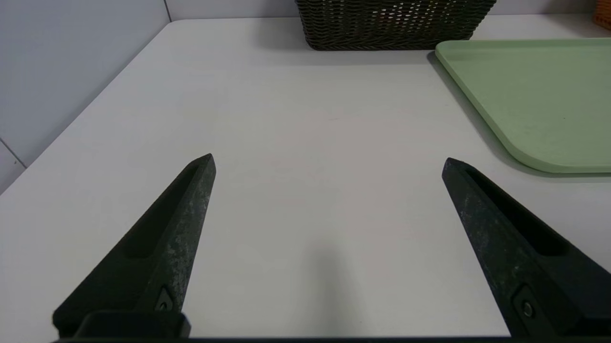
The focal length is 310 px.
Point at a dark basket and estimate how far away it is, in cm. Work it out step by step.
Location: (346, 24)
Opposite edges: (302, 25), (478, 25)
Span in the image = 478 − 302 = 176 px
Actual span ≈ 24.1 cm
Distance from the camera = focal length × actual span / span in the image = 310 × 24.1 / 176 = 42.4 cm
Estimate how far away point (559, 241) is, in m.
0.077
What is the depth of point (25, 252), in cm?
20.7
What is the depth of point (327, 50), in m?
0.448
